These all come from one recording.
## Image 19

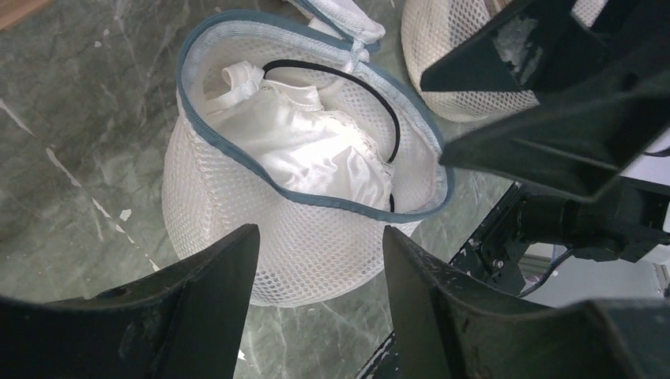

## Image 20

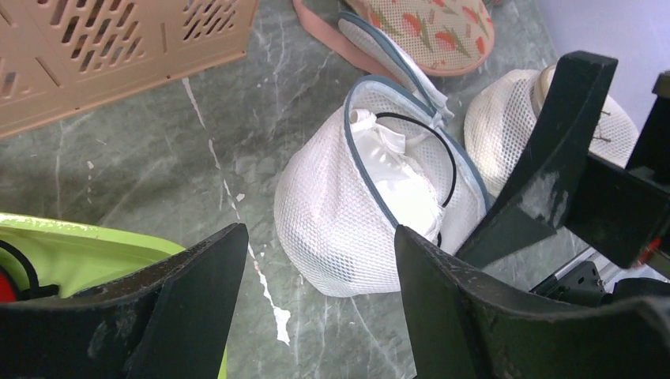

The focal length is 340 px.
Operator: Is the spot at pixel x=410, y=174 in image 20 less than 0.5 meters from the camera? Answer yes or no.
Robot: yes
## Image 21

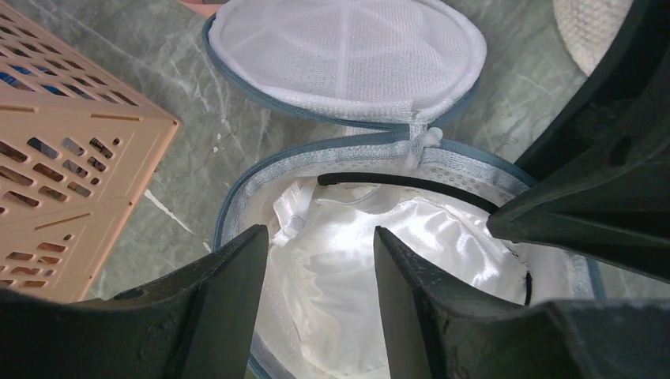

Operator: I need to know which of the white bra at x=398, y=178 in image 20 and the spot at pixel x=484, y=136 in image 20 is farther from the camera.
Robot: the spot at pixel x=484, y=136 in image 20
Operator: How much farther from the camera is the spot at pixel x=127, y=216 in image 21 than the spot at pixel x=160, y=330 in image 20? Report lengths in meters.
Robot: 0.212 meters
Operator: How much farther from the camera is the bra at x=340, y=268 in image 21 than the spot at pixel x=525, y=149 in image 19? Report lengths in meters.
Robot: 0.052 meters
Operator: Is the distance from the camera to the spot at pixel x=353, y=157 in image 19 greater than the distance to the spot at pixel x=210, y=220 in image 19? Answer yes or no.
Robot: yes
